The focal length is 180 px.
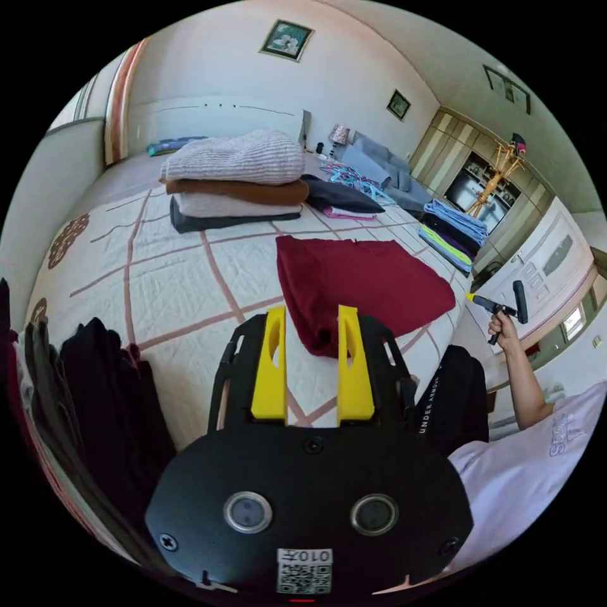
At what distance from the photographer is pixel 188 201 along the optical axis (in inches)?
11.92

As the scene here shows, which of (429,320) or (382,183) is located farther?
(382,183)

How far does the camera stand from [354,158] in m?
1.862

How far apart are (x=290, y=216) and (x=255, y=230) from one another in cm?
13.8

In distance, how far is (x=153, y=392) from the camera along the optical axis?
178mm

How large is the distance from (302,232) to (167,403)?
1.671 ft

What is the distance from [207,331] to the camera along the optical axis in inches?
10.33

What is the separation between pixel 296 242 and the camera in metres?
0.438

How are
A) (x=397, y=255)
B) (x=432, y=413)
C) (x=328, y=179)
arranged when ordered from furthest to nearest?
1. (x=328, y=179)
2. (x=397, y=255)
3. (x=432, y=413)

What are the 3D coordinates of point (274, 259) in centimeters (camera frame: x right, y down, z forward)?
(-7.1, -11.5, 39.6)

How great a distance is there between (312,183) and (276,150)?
377mm

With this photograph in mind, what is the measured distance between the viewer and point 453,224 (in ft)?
2.350

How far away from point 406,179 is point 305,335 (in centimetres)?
414.8

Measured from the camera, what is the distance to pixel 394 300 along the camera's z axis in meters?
0.419

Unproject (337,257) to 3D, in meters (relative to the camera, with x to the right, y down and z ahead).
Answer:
(0.085, -0.136, 0.450)

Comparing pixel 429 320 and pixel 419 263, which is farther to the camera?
pixel 419 263

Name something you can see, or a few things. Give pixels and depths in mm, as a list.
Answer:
- quilted bed [159,278]: 284 mm
- red sweater [367,281]: 426 mm

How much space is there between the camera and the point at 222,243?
14.96 inches
